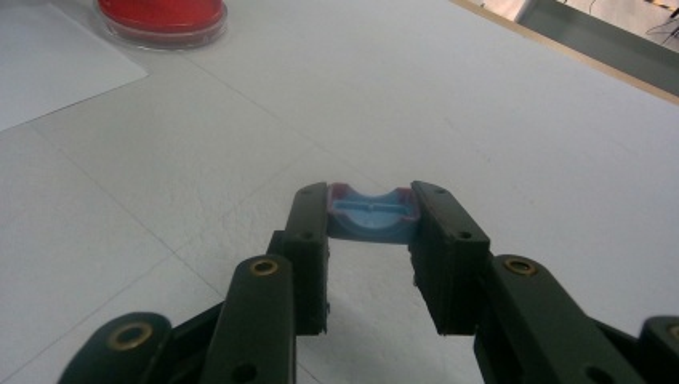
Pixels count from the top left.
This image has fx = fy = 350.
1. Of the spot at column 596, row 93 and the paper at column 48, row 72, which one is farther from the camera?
The spot at column 596, row 93.
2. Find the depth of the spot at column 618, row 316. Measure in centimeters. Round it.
About 16 centimeters.
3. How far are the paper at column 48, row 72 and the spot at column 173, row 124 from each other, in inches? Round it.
About 3 inches.
